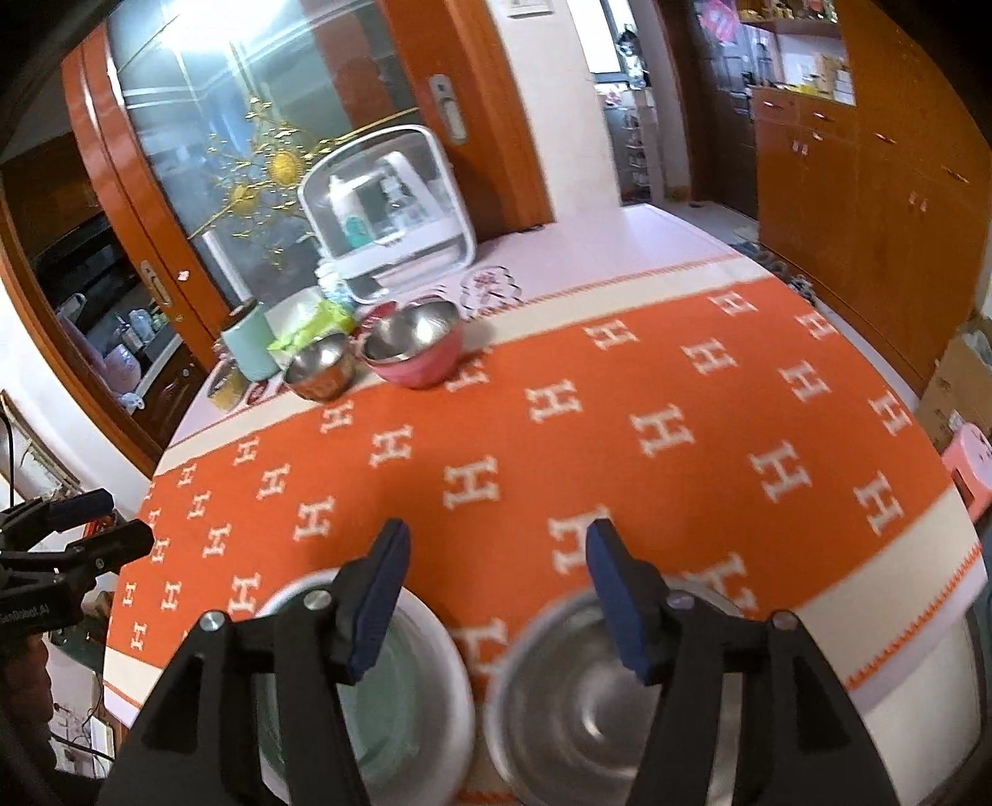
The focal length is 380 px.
If an opening were sized for the steel bowl at (408, 362) but the white appliance at (384, 205) needed to pass through, would it be too wide or too narrow?
A) too narrow
B) too wide
-> A)
Photographed from the same distance, which would take up more pixels in the image, the white appliance at (384, 205) or the steel bowl at (408, 362)?
A) the white appliance
B) the steel bowl
-> A)
